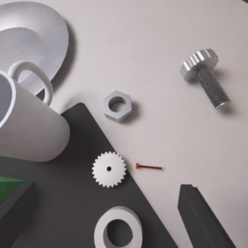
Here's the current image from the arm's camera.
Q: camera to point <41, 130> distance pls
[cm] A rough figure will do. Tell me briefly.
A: Point <41, 130> is at a depth of 17 cm.
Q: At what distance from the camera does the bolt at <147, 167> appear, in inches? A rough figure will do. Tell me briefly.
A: The bolt at <147, 167> appears at a camera distance of 8 in.
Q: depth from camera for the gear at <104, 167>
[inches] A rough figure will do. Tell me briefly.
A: From the viewpoint of this photo, the gear at <104, 167> is 8 in away.
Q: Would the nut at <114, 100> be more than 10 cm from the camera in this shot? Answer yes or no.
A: yes
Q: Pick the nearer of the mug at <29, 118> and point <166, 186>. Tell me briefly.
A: Of the mug at <29, 118> and point <166, 186>, the shallower in depth is the mug at <29, 118>.
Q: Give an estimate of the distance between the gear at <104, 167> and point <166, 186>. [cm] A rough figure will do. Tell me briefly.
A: The direct distance between the gear at <104, 167> and point <166, 186> works out to 8 cm.
